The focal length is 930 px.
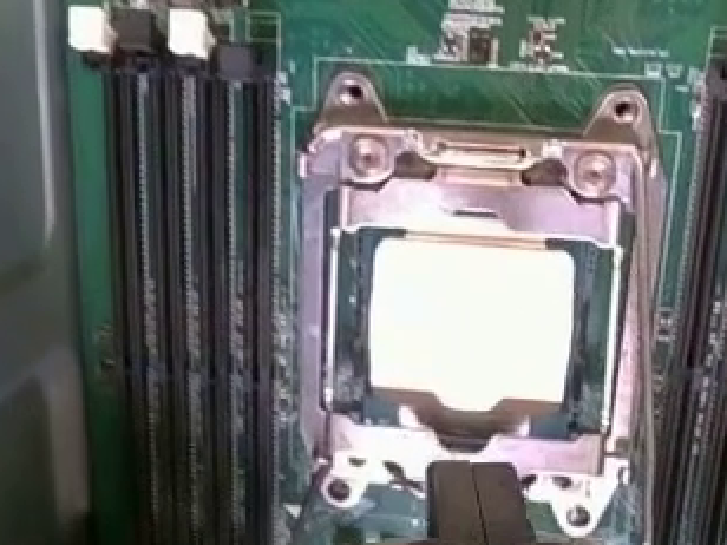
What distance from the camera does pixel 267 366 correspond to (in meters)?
0.214

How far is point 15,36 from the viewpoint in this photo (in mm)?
185

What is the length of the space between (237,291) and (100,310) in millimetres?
35

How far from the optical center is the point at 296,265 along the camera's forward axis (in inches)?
8.10

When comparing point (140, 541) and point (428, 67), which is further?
point (140, 541)

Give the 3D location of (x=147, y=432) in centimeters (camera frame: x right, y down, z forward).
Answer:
(-5.2, 3.8, 22.6)

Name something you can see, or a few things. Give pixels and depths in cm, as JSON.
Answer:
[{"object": "cpu cover", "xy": [475, 161], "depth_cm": 18.7}]

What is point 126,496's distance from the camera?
235 mm

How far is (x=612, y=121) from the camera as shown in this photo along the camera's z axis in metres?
0.185

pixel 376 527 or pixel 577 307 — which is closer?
pixel 577 307

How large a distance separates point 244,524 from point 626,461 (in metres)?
0.093

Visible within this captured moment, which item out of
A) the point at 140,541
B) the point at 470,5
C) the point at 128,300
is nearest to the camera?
the point at 470,5

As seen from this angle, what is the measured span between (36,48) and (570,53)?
110mm

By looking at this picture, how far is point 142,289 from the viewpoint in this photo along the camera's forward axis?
0.212m

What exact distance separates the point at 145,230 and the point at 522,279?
0.084m

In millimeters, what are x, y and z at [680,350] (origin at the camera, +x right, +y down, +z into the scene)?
(67, 16, 195)

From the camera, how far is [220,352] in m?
0.213

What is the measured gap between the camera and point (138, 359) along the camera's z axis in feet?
0.709
